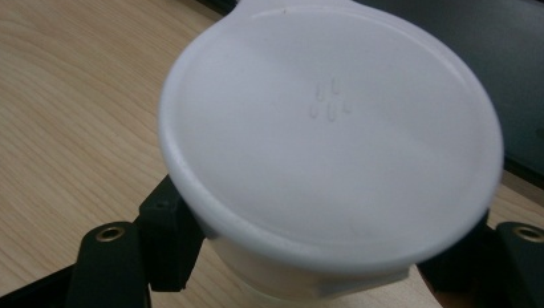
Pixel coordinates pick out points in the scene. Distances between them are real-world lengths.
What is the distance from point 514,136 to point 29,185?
315 millimetres

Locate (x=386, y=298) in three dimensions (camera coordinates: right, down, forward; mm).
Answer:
(61, 76, 151)

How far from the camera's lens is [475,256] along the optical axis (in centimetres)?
6.8

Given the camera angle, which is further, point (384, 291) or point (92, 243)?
point (384, 291)

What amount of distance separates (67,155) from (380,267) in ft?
0.697

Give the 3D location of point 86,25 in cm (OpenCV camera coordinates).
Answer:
(-16.7, -11.6, 26.0)

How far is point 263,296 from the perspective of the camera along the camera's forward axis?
147mm

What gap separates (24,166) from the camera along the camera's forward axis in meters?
0.190

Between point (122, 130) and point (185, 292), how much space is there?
119 millimetres

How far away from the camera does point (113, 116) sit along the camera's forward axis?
0.688 ft

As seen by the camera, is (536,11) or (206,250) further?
(536,11)

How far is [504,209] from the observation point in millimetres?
175

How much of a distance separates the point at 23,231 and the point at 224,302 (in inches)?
4.98

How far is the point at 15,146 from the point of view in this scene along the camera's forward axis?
19.7 cm

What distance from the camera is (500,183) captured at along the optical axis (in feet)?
0.603

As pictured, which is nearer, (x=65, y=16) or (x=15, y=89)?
(x=15, y=89)

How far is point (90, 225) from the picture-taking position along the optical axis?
171 mm

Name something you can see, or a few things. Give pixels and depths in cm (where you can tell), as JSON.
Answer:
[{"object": "white-lidded jar", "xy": [332, 138]}, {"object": "shelf rack", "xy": [503, 69], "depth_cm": 21.9}]
